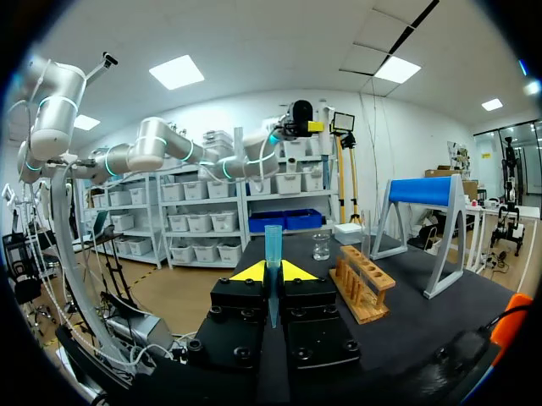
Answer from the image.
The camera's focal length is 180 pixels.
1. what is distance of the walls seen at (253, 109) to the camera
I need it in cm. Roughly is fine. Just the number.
255
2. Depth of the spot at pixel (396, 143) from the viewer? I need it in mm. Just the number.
2531
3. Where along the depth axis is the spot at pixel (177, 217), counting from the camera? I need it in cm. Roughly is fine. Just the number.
215
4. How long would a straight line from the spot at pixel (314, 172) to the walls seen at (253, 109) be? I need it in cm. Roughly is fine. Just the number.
145
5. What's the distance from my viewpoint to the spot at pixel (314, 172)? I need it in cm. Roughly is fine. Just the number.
199
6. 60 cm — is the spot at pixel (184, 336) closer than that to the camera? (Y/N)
N
